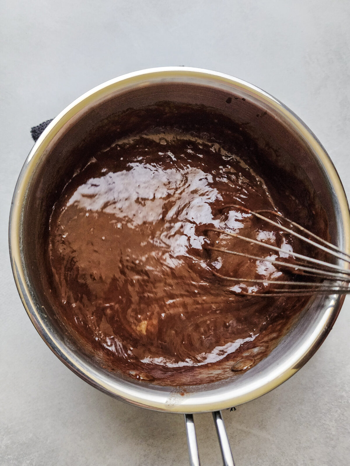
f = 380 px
From the lens, the melted chocolate is about 9.1 inches away.
The point at x=188, y=163 appears at a camera distance of 9.5 inches.
The estimated depth of the point at x=225, y=63 from the camera is 9.9 inches.
The point at x=142, y=329 is at a depth of 8.8 inches.
From where the picture was taken, the point at x=147, y=24 is about 9.8 inches away.
The segment joining the point at x=147, y=24 and the melted chocolate seen at x=169, y=259 has a length of 6.1 inches.
